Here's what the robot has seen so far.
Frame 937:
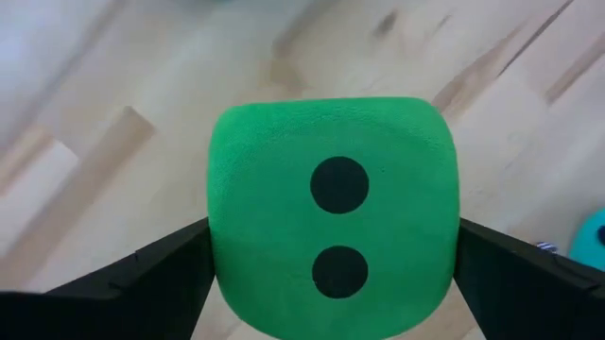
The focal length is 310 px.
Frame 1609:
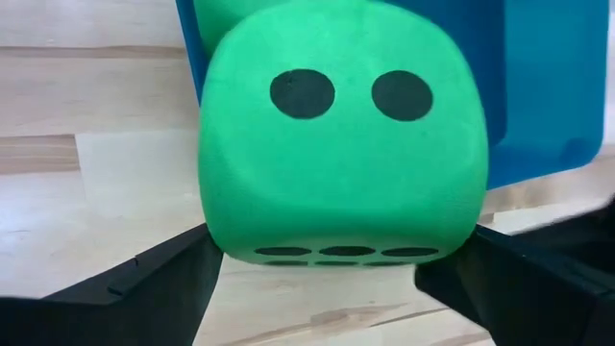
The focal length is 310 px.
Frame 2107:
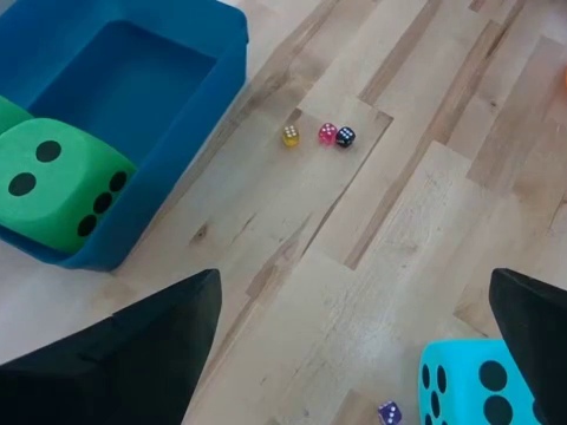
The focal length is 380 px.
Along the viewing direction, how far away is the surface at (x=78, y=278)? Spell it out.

Thirty-three centimetres

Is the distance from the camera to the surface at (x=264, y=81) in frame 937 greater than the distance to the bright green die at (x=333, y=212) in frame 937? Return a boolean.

True

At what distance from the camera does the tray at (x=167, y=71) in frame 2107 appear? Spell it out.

Forty centimetres

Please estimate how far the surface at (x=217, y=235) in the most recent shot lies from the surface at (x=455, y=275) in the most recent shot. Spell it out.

Twenty-one centimetres

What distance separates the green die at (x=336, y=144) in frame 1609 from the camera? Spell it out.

Six centimetres

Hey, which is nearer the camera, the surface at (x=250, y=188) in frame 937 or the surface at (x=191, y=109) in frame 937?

The surface at (x=250, y=188) in frame 937

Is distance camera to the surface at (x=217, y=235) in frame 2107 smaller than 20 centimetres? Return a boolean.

False

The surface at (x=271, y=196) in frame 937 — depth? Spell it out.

Nine centimetres

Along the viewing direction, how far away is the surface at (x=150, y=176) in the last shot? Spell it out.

Thirty centimetres

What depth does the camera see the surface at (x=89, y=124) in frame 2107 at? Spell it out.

Thirty-eight centimetres

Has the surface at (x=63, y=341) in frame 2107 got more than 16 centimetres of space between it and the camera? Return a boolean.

False

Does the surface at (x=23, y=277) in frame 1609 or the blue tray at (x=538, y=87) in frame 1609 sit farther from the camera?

The blue tray at (x=538, y=87) in frame 1609

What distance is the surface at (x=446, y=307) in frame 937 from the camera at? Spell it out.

Twenty-four centimetres

